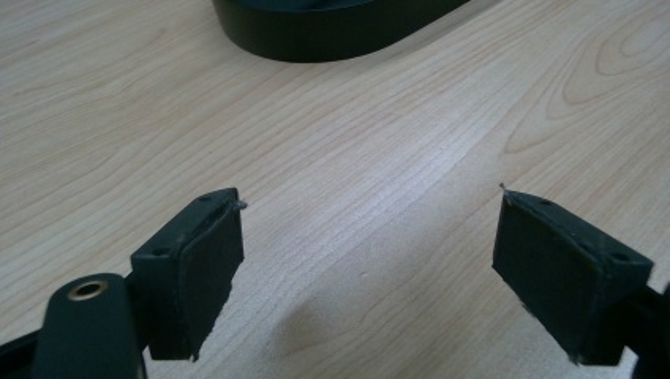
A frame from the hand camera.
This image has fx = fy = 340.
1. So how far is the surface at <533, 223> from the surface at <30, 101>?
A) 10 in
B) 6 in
A) 10 in
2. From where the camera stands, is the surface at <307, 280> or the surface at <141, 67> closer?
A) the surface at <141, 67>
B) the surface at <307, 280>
B) the surface at <307, 280>
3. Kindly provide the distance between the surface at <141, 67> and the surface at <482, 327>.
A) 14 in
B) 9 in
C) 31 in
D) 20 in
B) 9 in
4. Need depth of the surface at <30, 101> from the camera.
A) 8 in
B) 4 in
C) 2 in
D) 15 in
A) 8 in
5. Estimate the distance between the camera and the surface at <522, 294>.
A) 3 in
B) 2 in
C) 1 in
A) 3 in
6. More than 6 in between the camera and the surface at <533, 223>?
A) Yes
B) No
B) No
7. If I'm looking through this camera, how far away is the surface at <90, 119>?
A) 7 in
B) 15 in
A) 7 in
